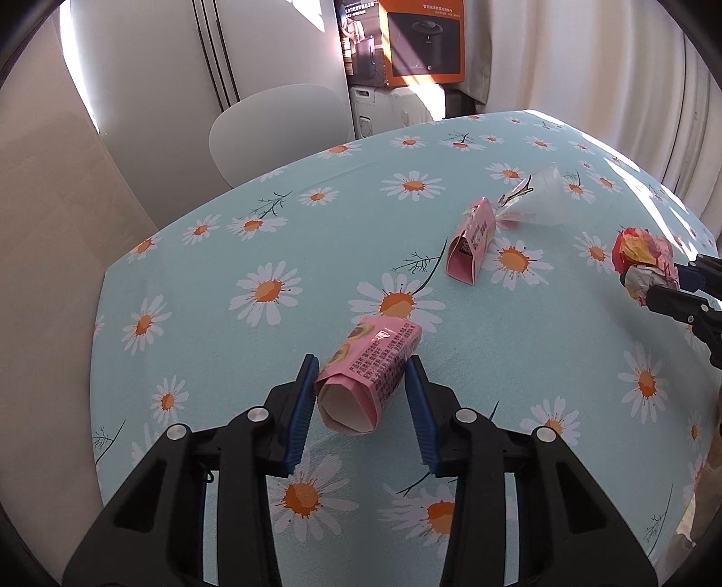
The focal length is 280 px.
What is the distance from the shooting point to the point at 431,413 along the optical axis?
8.1 centimetres

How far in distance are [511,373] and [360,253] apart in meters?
0.143

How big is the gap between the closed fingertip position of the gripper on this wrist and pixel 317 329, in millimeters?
58

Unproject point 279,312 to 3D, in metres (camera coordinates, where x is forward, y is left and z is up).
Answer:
(0.192, 0.058, -0.013)

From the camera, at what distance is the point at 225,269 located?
0.229 m

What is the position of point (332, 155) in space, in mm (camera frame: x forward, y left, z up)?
(353, 38, 193)

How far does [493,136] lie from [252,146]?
565 millimetres

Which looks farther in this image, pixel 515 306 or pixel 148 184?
pixel 148 184

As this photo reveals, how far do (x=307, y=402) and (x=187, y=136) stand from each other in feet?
3.540

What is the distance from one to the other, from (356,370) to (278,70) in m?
1.119

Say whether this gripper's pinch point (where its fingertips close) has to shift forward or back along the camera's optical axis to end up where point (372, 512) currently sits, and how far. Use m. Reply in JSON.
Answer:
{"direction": "back", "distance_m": 0.023}

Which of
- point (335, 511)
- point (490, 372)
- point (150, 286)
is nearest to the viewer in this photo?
point (335, 511)

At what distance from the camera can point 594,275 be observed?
7.00 inches

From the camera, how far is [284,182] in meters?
0.318

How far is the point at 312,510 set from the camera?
0.360 feet

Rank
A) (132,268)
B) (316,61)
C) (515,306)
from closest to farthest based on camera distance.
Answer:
(515,306) < (132,268) < (316,61)

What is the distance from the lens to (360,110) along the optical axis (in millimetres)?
1008

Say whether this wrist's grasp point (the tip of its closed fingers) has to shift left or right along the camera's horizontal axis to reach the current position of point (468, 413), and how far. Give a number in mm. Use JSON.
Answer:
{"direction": "right", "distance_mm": 34}

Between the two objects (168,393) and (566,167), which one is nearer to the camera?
(168,393)

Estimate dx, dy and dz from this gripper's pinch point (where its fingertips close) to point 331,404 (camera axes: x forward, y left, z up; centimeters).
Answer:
(-2.7, 1.1, -0.9)

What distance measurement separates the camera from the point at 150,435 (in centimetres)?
13.5

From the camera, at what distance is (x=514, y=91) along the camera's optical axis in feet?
2.510

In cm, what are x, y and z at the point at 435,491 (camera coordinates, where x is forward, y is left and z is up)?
(11.0, -3.8, -10.0)

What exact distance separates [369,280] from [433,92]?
105.4 cm

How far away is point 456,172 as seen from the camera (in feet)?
0.958

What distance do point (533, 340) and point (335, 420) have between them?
0.133 metres

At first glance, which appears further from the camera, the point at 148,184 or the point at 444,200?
the point at 148,184
